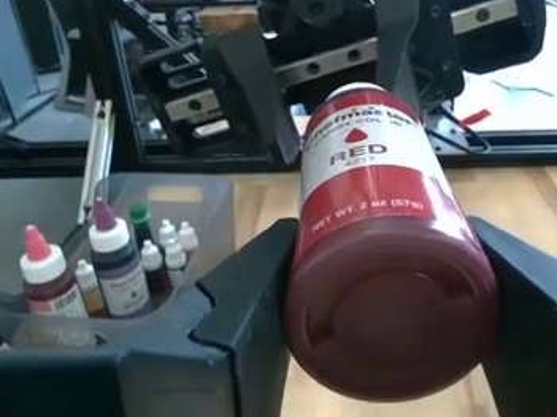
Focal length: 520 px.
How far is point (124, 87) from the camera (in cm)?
63.0
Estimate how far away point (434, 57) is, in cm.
22.7
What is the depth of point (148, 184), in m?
0.515
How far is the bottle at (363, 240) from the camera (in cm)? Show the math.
Real size ≈ 3.0 cm
Opposite edges: (299, 233), (484, 254)
Apparent size = √((484 − 299)² + (254 − 233)²) = 186 px
Depth = focal length × real size ÷ apparent size = 520 × 3.0 ÷ 186 = 8.4 cm
